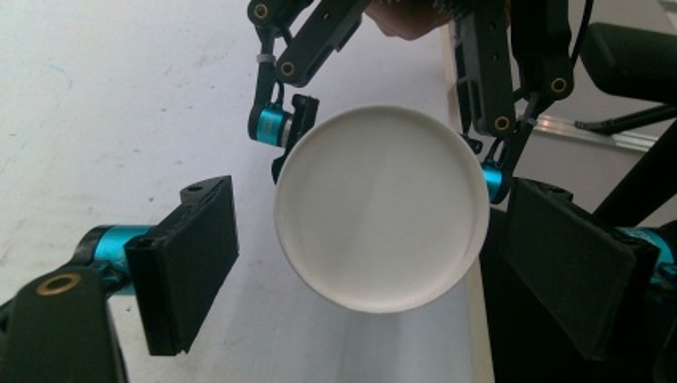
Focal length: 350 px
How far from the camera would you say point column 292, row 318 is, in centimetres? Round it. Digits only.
18
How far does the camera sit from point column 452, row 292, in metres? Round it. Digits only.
0.20
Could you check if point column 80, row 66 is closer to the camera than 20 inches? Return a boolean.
true
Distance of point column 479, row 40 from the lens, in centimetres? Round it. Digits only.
12
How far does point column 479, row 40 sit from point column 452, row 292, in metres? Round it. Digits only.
0.14
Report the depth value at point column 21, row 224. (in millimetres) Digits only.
204
